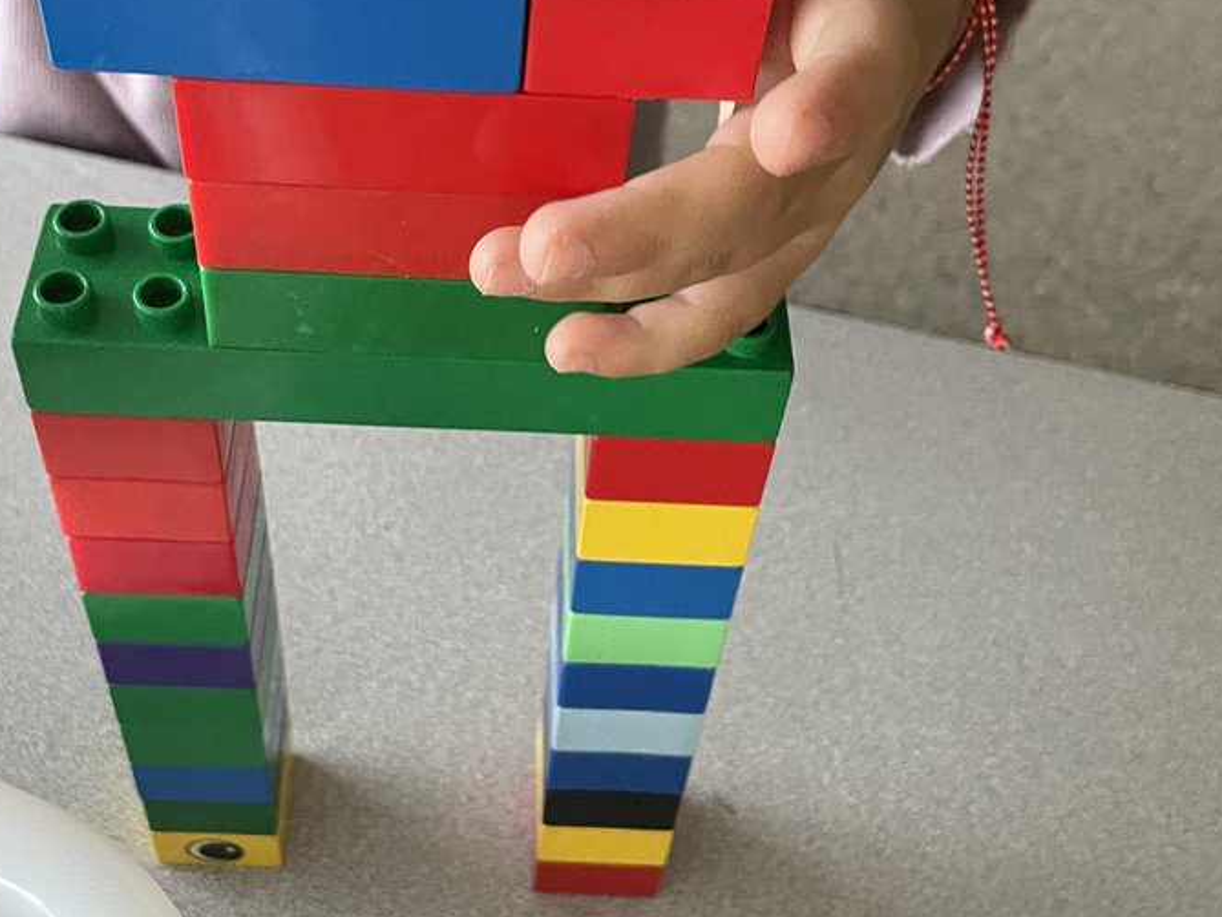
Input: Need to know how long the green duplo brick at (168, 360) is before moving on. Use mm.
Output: 125
